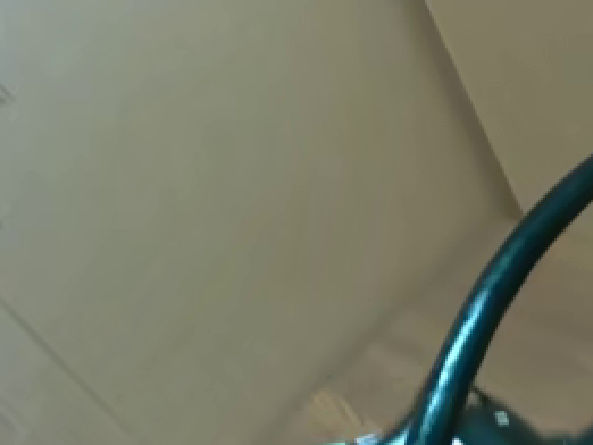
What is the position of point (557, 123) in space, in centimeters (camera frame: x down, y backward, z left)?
(-12.1, -86.9, -31.8)

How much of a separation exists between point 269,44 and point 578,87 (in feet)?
1.316

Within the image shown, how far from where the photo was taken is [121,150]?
92.9 cm

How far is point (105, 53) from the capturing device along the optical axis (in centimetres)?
91.0

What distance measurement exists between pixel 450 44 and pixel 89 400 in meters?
0.645

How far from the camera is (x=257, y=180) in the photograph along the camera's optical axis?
100.4 centimetres

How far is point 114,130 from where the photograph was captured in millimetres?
923

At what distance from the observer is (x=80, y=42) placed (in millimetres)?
897

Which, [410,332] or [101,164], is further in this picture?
[410,332]

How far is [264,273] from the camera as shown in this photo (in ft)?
3.367

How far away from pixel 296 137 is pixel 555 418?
502 millimetres

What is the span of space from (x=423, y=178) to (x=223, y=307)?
35.4 cm

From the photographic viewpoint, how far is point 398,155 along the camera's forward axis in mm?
1083

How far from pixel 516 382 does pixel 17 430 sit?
1.949ft

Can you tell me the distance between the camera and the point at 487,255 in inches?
42.66

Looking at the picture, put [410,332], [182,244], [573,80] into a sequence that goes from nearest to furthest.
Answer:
[573,80], [182,244], [410,332]

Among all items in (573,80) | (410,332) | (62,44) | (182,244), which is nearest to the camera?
(573,80)

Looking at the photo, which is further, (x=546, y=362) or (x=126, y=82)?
(x=126, y=82)

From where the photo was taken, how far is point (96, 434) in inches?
37.51

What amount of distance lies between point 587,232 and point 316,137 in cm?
39.2

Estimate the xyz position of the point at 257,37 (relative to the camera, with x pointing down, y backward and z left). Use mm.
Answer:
(-236, -980, 44)

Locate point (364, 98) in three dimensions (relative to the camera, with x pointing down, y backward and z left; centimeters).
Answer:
(-17.3, -104.8, -10.0)

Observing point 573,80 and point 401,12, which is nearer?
point 573,80
